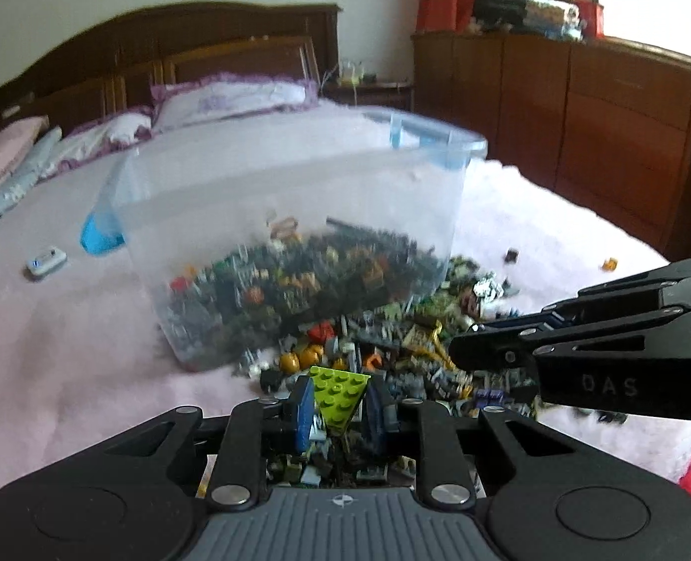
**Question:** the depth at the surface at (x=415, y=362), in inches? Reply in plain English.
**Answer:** The depth of the surface at (x=415, y=362) is 9 inches.

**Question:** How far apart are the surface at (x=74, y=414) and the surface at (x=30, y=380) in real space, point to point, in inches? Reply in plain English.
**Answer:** distance from the surface at (x=74, y=414) to the surface at (x=30, y=380) is roughly 3 inches

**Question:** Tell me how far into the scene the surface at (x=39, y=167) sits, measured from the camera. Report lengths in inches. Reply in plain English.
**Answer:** Relative to the camera, the surface at (x=39, y=167) sits at a depth of 41 inches.

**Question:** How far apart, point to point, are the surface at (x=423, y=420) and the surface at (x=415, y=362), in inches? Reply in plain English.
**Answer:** The surface at (x=423, y=420) and the surface at (x=415, y=362) sit about 6 inches from each other.

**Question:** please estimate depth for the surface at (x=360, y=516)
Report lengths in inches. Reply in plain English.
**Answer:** Looking through the camera, the surface at (x=360, y=516) is about 2 inches away.

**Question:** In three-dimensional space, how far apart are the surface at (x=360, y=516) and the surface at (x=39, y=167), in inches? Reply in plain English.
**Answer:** distance from the surface at (x=360, y=516) to the surface at (x=39, y=167) is roughly 65 inches

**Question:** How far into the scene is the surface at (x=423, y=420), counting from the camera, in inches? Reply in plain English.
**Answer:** The picture puts the surface at (x=423, y=420) at a depth of 3 inches.

